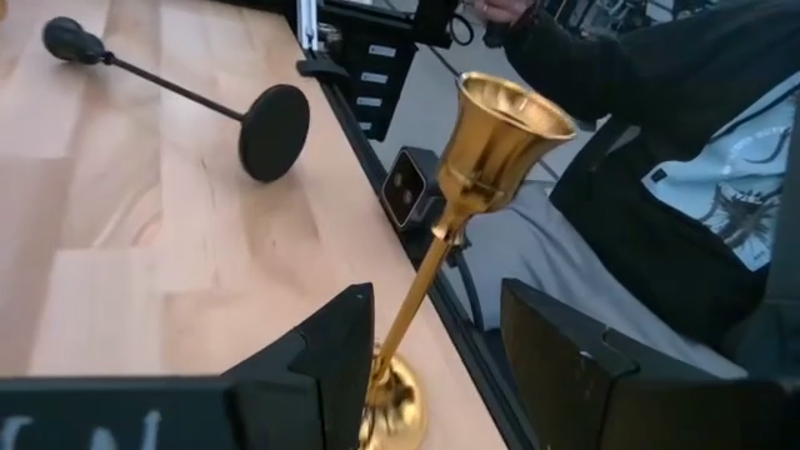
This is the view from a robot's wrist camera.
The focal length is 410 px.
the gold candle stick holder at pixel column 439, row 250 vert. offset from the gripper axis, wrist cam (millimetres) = 4 up
